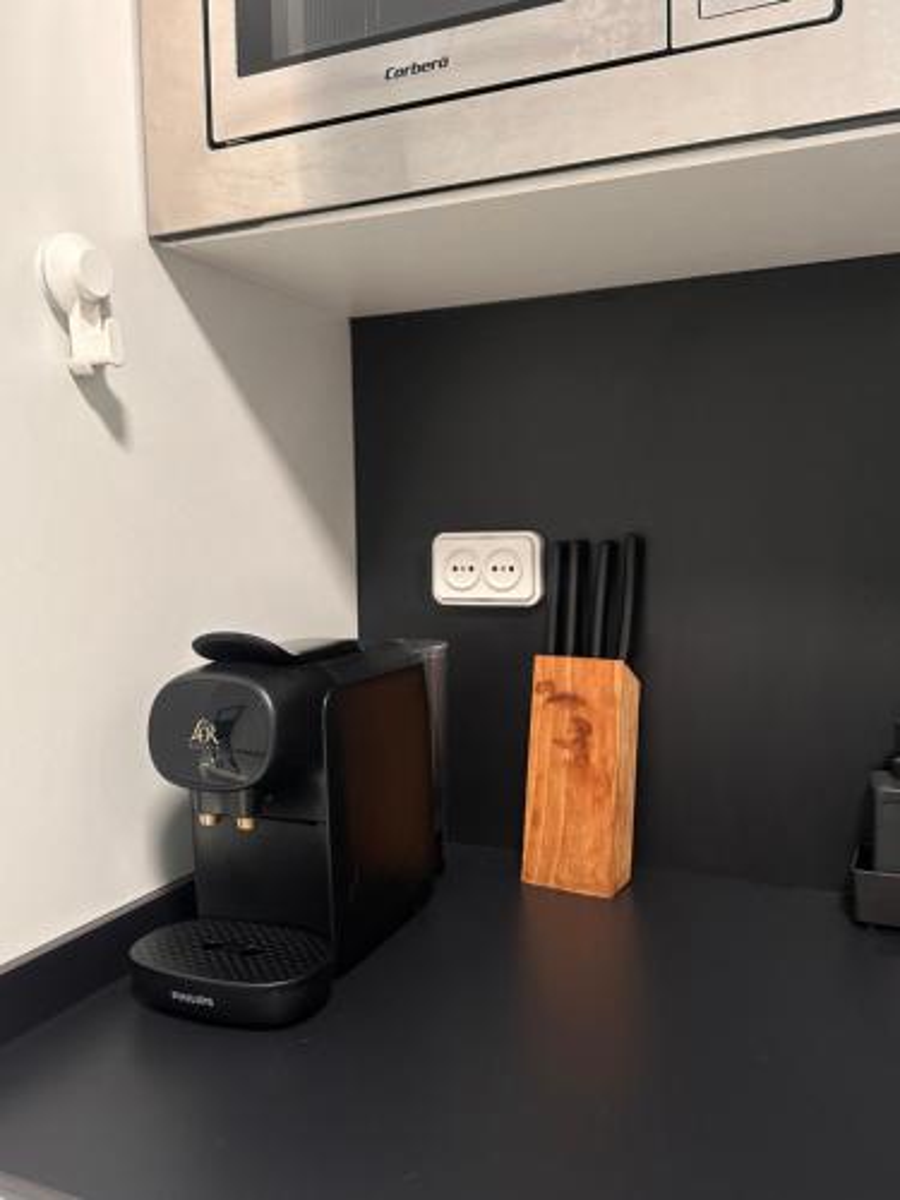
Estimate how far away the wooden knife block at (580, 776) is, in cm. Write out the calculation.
Opposite edges: (588, 657), (575, 894)
True span: about 23.2 cm
Apparent span = sqrt((588 - 575)^2 + (894 - 657)^2) = 237 px
Focal length: about 950 px
Depth = focal length * true span / apparent span = 950 * 23.2 / 237 = 93.0 cm
